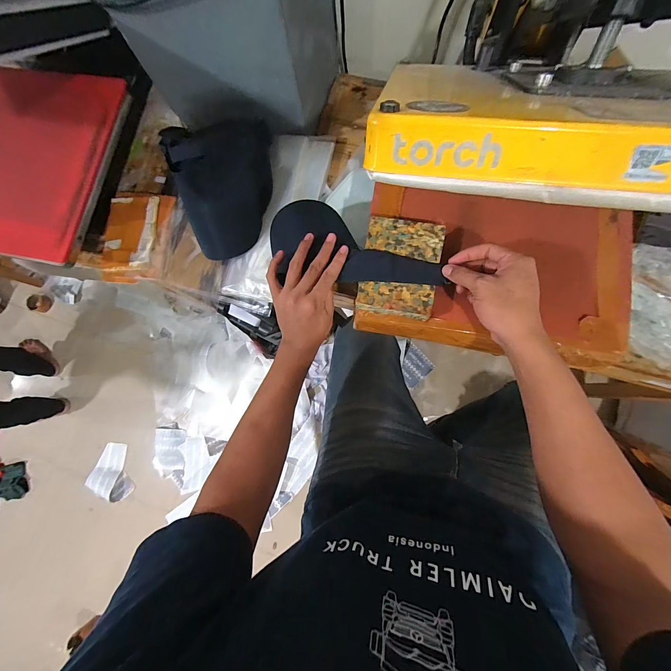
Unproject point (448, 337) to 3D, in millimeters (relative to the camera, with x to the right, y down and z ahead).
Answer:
(167, 3, 450)

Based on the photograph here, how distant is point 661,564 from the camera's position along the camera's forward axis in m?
0.267

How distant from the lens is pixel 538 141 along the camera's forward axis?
0.616 ft

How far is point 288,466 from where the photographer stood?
123.6cm

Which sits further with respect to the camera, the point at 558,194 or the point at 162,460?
the point at 162,460

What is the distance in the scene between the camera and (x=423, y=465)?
0.485 m

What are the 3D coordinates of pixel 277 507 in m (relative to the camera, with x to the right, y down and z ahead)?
(-0.231, 0.688, 1.222)

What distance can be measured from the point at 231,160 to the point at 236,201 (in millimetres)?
67

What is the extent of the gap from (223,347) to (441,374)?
0.896 m

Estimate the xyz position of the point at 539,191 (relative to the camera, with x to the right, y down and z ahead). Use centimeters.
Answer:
(13.8, -9.7, 20.6)

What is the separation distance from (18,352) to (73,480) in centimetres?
60.0

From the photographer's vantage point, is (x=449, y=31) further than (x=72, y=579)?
No

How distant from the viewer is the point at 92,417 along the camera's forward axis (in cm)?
135.1

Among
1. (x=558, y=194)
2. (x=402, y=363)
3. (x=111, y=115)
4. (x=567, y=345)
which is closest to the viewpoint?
(x=558, y=194)

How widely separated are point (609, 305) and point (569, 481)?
26.7 centimetres

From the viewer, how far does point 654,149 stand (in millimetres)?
180

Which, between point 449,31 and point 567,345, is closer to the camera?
point 567,345

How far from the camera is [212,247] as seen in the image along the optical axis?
603 millimetres

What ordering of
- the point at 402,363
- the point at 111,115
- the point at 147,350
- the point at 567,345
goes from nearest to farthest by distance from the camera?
the point at 567,345
the point at 111,115
the point at 402,363
the point at 147,350

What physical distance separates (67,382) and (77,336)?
20.8 cm

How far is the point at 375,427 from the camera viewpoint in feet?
1.752

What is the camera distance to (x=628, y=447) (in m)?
0.805

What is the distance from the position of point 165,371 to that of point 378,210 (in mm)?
1251
